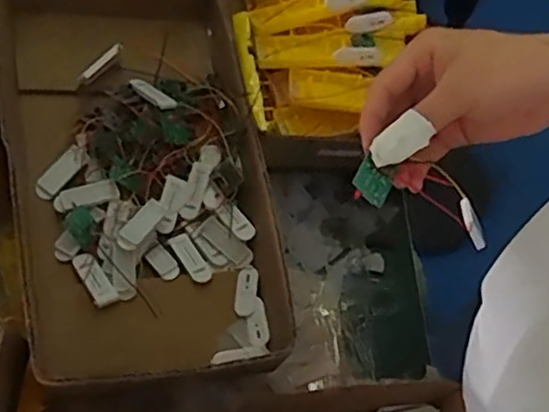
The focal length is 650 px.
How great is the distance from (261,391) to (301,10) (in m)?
0.398

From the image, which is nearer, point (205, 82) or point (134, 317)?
point (134, 317)

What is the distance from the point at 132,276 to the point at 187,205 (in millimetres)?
90

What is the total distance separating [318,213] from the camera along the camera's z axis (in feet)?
2.390

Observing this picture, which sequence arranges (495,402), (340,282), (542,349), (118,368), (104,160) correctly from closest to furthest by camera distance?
(542,349) < (495,402) < (118,368) < (104,160) < (340,282)

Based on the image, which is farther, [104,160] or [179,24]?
[179,24]

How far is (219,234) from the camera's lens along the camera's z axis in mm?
627

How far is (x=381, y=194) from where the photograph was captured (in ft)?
1.341

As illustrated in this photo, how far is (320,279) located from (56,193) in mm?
275

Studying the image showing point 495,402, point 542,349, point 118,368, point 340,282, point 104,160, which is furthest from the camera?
point 340,282

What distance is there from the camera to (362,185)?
1.329 feet

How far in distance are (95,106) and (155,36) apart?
4.18 inches

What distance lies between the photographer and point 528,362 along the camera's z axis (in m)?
0.338

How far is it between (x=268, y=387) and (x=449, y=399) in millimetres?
171

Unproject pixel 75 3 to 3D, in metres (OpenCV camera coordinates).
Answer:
(-0.201, -0.200, 0.693)

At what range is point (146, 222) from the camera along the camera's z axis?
0.604 m

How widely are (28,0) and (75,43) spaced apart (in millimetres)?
56

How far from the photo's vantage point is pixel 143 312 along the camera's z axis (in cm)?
57.9

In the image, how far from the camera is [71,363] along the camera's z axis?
540 millimetres

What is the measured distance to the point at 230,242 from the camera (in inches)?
24.66

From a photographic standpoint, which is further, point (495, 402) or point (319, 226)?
point (319, 226)

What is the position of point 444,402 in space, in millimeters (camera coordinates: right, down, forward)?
(157, 182, 580)

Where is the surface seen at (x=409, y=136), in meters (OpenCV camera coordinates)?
(0.082, -0.041, 0.401)
